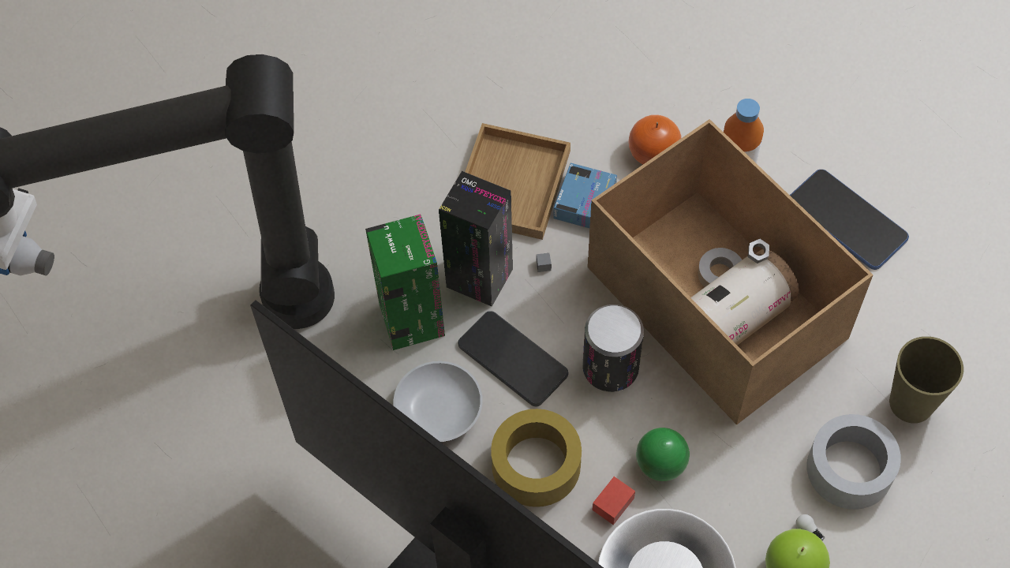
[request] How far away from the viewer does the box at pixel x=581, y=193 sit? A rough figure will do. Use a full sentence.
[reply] Measured from the camera, the box at pixel x=581, y=193 is 7 ft away.
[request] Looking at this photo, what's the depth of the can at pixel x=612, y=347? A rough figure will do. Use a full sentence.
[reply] In camera coordinates, the can at pixel x=612, y=347 has a depth of 6 ft.
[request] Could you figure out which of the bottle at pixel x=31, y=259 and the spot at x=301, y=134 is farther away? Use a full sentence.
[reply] Checking the bottle at pixel x=31, y=259 against the spot at x=301, y=134, the farther from the camera turns out to be the spot at x=301, y=134.
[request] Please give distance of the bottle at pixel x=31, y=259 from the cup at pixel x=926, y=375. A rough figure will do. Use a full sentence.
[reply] The cup at pixel x=926, y=375 lies at a distance from the bottle at pixel x=31, y=259 of about 4 ft.
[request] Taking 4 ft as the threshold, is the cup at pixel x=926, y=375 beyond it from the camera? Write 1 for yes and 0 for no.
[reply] 1
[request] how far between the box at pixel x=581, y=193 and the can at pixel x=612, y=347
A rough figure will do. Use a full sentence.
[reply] From the box at pixel x=581, y=193 to the can at pixel x=612, y=347 it is 1 ft.
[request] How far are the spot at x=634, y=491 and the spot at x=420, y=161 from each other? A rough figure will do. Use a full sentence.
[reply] The distance separating the spot at x=634, y=491 and the spot at x=420, y=161 is roughly 2 ft.
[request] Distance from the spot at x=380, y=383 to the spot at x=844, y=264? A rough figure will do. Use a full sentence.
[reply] distance from the spot at x=844, y=264 to the spot at x=380, y=383 is roughly 2 ft
